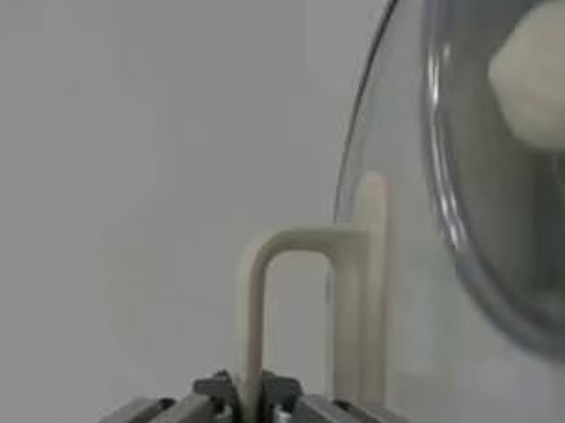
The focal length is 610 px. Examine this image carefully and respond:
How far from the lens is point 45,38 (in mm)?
517

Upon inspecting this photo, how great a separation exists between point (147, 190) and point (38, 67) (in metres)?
0.143

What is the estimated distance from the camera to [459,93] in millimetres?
347

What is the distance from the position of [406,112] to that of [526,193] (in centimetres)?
23.4

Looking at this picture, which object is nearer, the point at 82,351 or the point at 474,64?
the point at 474,64

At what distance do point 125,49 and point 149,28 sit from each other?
0.027 metres

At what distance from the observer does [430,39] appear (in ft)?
1.153

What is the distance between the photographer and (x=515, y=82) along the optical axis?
0.315 metres

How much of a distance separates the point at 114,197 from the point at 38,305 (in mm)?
117

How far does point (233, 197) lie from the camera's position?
1.761 ft

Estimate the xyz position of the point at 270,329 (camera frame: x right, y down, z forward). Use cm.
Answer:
(-1.2, 10.4, 54.0)

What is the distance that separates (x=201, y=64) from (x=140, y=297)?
0.212m

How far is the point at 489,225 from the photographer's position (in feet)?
1.079

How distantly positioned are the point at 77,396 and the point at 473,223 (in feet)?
1.230

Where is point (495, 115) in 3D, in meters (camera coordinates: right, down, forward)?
(0.113, -0.051, 0.344)

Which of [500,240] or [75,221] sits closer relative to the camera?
[500,240]

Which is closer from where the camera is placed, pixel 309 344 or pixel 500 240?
pixel 500 240

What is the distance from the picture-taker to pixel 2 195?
0.518m

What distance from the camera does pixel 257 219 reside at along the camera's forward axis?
0.538 m

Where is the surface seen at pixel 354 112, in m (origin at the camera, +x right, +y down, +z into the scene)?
(0.061, -0.087, 0.549)

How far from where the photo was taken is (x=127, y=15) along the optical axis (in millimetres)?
523
